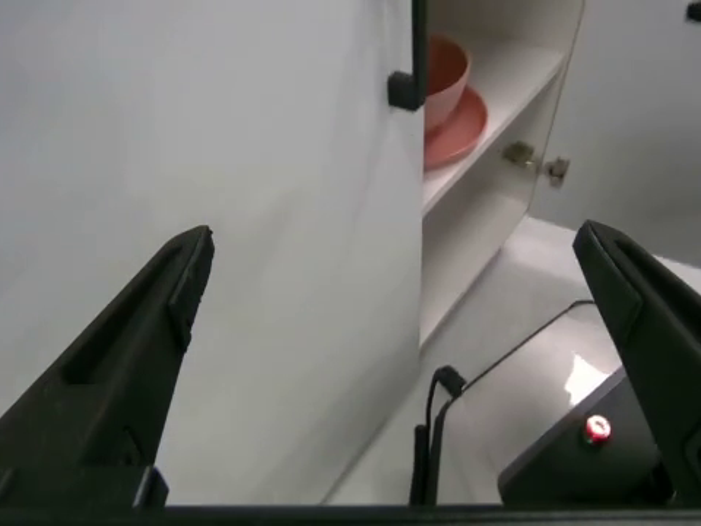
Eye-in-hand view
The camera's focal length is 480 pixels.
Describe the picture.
A black two-fingered gripper is in front of an open white cabinet with a pinkish-red bowl and plate on a shelf, and a black object with a red button sits at the lower right.
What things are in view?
Gripper fingers, white cabinet, doors, black handle, bowl, plate, hinge, black object with red button
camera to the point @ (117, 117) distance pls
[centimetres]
16.6cm
